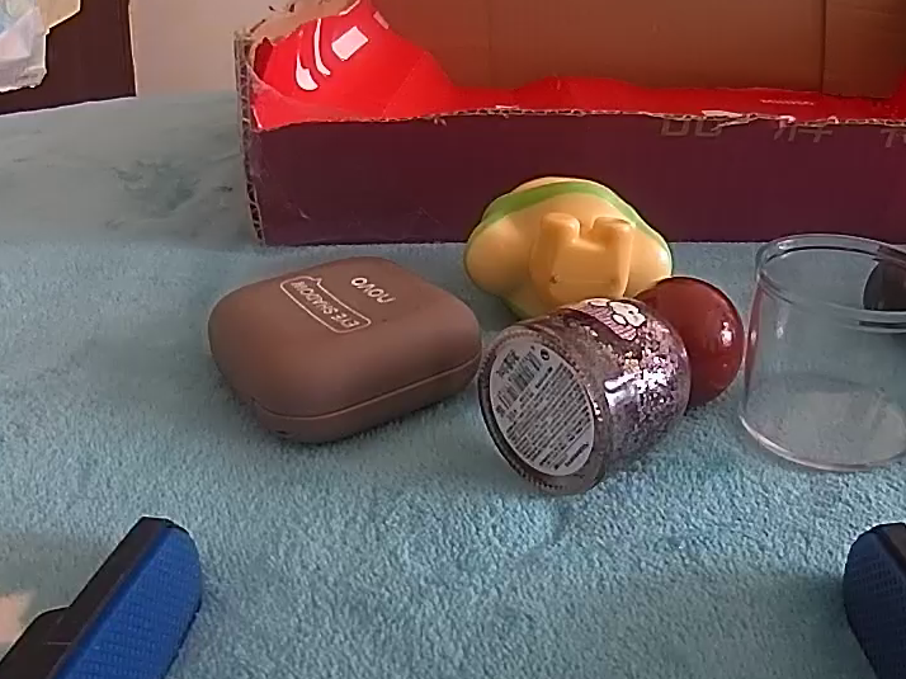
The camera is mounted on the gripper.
Which 3D move takes the brown case at column 336, row 348 to the cardboard box at column 753, row 56, stated as camera left/right, up/down and forward/back distances?
=> 7.1 inches to the right, 6.5 inches up, 12.5 inches forward
width of the brown case at column 336, row 348 less than 4 inches? Reply YES or NO.
=> YES
